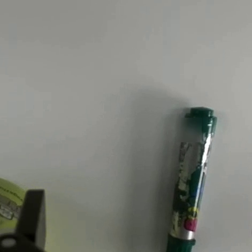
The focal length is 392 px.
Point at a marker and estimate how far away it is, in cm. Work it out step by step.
Pixel: (190, 194)
Edges: (173, 191), (202, 196)
Size in pixels = √((202 - 173)² + (196 - 191)²) = 29 px
Actual size ≈ 1.8 cm
Distance from the camera = focal length × actual size / size in pixels = 392 × 1.8 / 29 = 24.3 cm
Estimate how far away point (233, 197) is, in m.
0.272
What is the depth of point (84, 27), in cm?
24.4
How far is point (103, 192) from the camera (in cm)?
27.1
